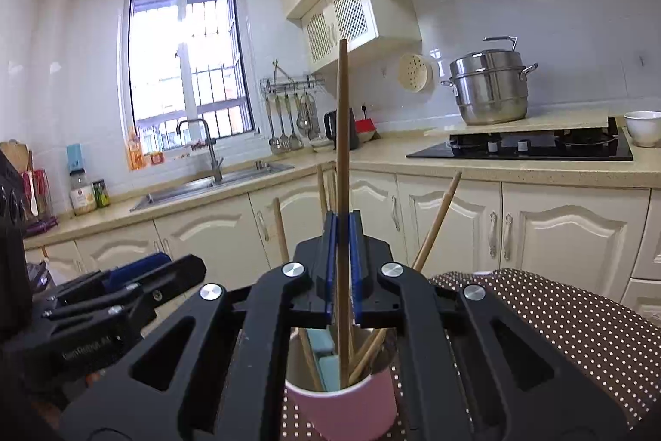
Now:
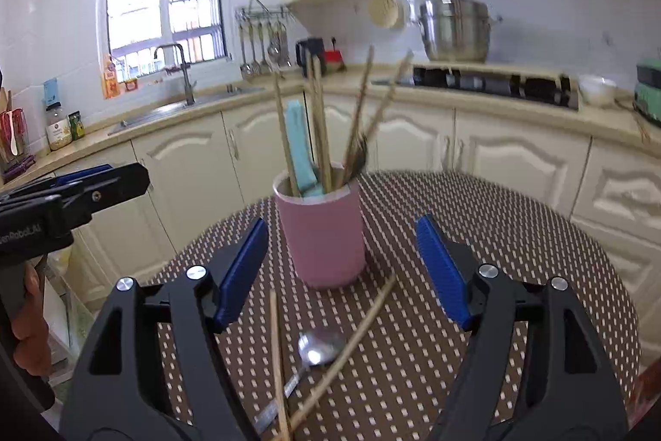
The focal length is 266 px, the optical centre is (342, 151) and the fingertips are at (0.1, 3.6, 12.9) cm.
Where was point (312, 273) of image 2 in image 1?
[338, 438]
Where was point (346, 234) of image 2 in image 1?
[374, 407]
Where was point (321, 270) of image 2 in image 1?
[346, 436]
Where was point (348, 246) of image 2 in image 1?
[376, 412]
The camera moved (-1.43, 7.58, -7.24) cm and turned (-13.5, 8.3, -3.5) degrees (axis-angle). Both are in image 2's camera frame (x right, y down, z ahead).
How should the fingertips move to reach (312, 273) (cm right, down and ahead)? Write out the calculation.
Same point in image 1: (338, 438)
Lens distortion: too large to triangulate
Depth ≈ 24.0 cm
Right of the camera ≈ -2.9 cm
Down from the camera ≈ 12.0 cm
Offset = (right, down, depth) − fingertips = (-2.9, 12.0, 24.0) − (0.1, 3.6, 12.9) = (-3.0, 8.4, 11.1) cm
Would closing now pinch that exact spot? no
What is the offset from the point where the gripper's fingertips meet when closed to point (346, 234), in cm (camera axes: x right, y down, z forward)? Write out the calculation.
Same point in image 1: (374, 407)
Lens distortion: too large to triangulate
Depth ≈ 23.3 cm
Right of the camera ≈ 0.3 cm
Down from the camera ≈ 7.5 cm
Offset = (right, down, depth) − fingertips = (0.3, 7.5, 23.3) − (0.1, 3.6, 12.9) = (0.2, 3.9, 10.4) cm
Would closing now pinch that exact spot? no
